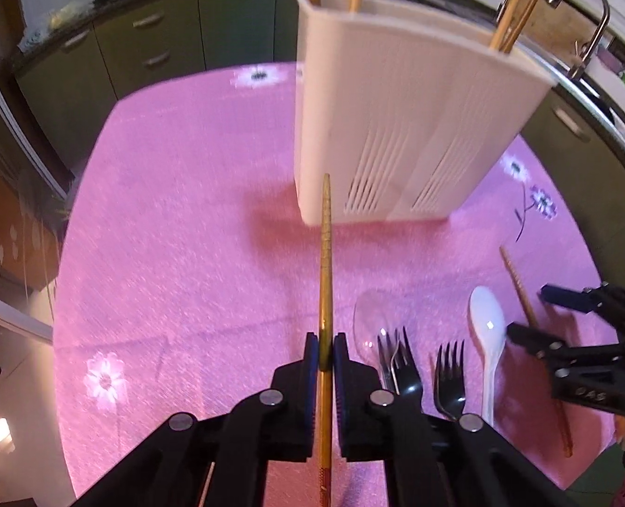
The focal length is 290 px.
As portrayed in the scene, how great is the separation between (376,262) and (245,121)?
19.7 cm

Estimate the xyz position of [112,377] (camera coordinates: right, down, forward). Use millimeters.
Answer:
(-143, 84, 152)

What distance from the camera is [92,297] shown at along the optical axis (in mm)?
177

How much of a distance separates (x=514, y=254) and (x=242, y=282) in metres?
0.246

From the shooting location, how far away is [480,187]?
0.858 feet

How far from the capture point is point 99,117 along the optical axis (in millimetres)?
984

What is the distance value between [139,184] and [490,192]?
351 mm

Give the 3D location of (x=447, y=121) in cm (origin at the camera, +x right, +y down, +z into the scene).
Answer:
(7.0, -7.1, 12.8)

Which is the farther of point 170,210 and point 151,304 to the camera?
point 170,210

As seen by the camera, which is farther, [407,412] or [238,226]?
[238,226]

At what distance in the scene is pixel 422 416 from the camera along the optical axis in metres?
0.069

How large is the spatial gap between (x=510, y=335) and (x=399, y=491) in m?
0.189

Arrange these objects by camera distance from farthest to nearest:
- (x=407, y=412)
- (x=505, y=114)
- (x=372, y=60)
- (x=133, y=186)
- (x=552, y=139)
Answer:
(x=552, y=139) > (x=133, y=186) > (x=505, y=114) > (x=372, y=60) > (x=407, y=412)

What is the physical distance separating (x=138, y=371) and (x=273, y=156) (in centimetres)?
20.8

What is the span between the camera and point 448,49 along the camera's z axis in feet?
0.288

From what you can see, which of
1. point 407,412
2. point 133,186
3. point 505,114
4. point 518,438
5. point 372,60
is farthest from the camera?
point 133,186

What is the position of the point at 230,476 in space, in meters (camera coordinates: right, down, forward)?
(-0.019, 0.048, 0.047)

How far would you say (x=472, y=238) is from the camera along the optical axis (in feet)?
0.750

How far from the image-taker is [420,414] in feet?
0.231

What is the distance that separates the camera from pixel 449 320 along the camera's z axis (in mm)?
192

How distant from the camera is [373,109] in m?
0.121

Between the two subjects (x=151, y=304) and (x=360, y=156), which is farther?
(x=151, y=304)

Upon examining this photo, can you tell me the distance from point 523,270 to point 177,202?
0.320m
